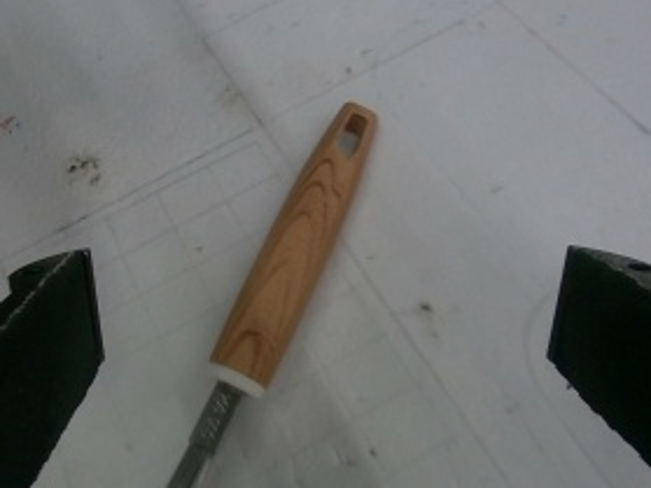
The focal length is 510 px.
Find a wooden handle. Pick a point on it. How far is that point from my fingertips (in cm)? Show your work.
Where the fingertips would meet: at (310, 279), depth ≈ 11.2 cm
Wooden handle: at (276, 293), depth ≈ 16.8 cm
Ahead = object depth - fingertip depth = 16.8 - 11.2 = 5.6 cm
Right of the fingertips ≈ -0.7 cm
Down from the fingertips ≈ 0.8 cm
Straight-line distance = √(ahead² + right² + down²) = √(5.6² + (-0.7)² + 0.8²) = 5.7 cm
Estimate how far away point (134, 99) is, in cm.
23.9
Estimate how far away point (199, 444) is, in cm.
16.2
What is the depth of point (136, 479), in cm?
16.8
